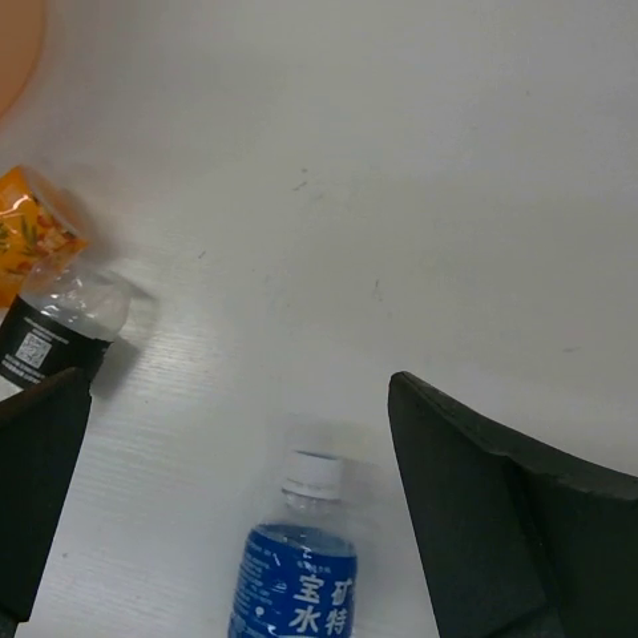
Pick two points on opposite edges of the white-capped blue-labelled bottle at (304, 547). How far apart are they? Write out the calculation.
True span: about 5.7 cm
Opposite edges: (247, 543), (355, 551)
Span in the image = sqrt((355 - 247)^2 + (551 - 543)^2) = 108 px
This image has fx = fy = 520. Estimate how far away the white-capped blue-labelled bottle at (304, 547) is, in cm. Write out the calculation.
Depth = focal length * true span / span in the image = 520 * 5.7 / 108 = 27.4 cm
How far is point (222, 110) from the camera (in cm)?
36.3
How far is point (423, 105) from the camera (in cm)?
35.0
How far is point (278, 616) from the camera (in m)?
0.257
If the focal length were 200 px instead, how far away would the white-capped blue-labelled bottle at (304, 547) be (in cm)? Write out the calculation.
Depth = focal length * true span / span in the image = 200 * 5.7 / 108 = 10.6 cm
